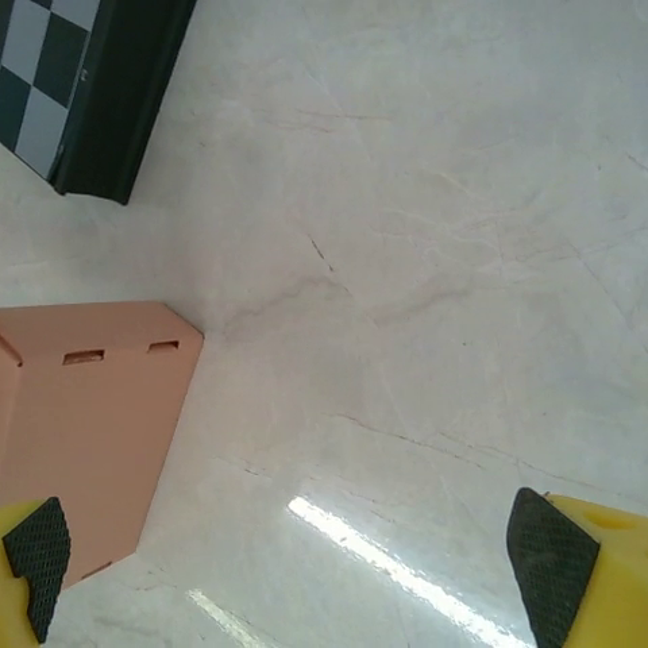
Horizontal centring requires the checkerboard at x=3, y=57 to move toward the right.
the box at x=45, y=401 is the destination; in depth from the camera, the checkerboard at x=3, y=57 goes closer
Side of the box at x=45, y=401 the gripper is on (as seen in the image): right
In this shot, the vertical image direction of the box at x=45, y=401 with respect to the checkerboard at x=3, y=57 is down.
